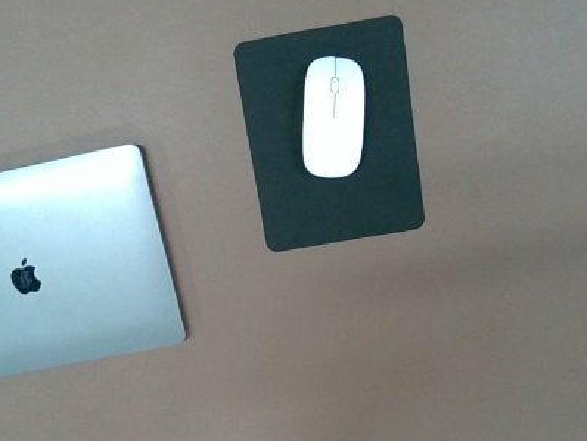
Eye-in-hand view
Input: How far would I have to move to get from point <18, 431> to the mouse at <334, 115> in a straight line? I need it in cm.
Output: approx. 49.1 cm
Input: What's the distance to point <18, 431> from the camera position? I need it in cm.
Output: approx. 61.8 cm
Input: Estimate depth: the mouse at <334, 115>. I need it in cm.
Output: approx. 55.4 cm
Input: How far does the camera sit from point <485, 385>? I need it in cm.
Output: approx. 62.5 cm
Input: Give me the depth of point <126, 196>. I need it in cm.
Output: approx. 57.6 cm
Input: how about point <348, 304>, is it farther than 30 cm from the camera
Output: yes
